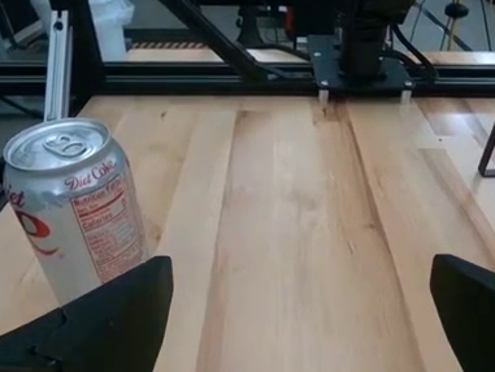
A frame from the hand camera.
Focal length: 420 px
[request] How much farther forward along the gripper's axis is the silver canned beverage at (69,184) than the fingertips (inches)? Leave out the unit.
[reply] 4.1
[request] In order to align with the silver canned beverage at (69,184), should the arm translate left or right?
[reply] left
